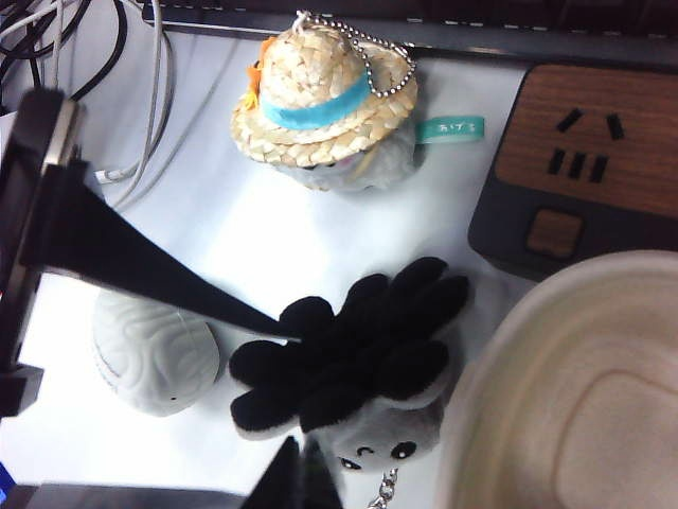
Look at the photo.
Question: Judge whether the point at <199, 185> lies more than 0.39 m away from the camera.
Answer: no

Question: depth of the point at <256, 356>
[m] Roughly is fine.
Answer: approx. 0.18 m

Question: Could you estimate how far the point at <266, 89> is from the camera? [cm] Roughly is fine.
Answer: approx. 18 cm

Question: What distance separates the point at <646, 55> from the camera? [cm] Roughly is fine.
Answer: approx. 15 cm

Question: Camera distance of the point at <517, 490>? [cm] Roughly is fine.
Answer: approx. 16 cm

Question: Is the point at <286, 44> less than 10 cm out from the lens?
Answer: no

